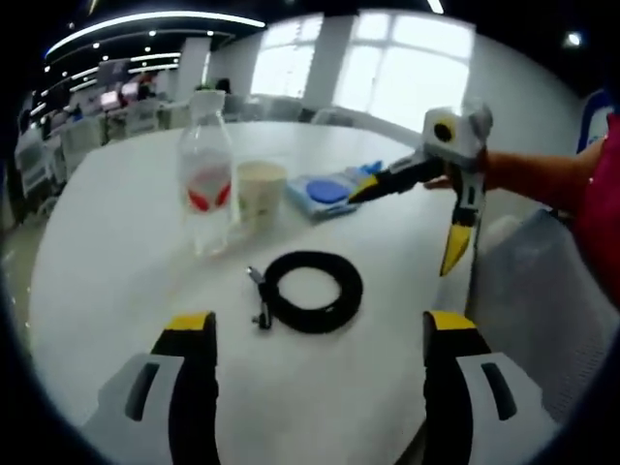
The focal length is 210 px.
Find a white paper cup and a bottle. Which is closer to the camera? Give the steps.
White paper cup: pixel (262, 179), depth ≈ 22.1 cm
Bottle: pixel (205, 147), depth ≈ 14.9 cm
Comparison: 14.9 < 22.1
Closer to the camera: bottle
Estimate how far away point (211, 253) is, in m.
0.219
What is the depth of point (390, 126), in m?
2.342
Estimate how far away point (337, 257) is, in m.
0.247
